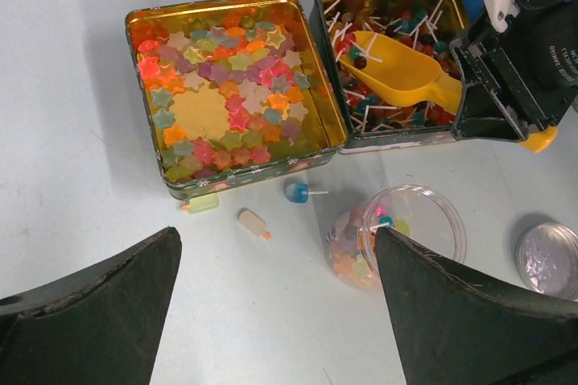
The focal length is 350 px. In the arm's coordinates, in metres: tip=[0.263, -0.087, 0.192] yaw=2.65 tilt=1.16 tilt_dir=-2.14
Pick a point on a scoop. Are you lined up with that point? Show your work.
Scoop: at (408, 80)
Where the gripper would land if lowered vertically: (243, 265)
Offset right in the picture ≈ 0.154 m
Offset up in the picture ≈ 0.176 m
Picture right, in the arm's axes = (cos(yaw), sin(yaw)) = (cos(2.65), sin(2.65)) = (-0.882, 0.472)
Picture up, in the arm's axes = (-sin(yaw), cos(yaw)) = (-0.472, -0.882)
Move = offset right × picture right + offset up × picture up = 0.154 × (-0.882, 0.472) + 0.176 × (-0.472, -0.882) = (-0.219, -0.083) m
New position = tip + move = (0.263, -0.087) + (-0.219, -0.083) = (0.044, -0.170) m
Distance to move = √((-0.219)² + (-0.083)²) = 0.234 m
Lined up (within 0.02 m)? 0.234 ≥ 0.02, so no
